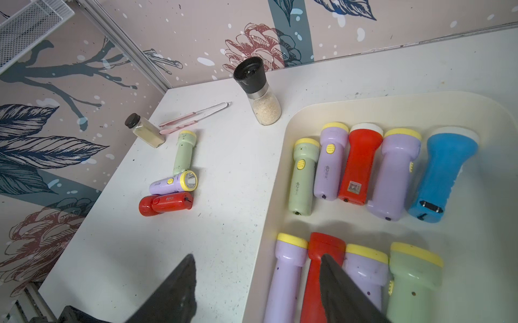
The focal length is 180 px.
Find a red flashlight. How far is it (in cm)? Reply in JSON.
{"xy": [155, 204], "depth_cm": 40.4}
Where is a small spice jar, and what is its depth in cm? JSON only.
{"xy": [249, 73], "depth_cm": 35.4}
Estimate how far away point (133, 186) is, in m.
0.54
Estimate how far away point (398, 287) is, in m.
0.19
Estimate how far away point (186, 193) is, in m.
0.40
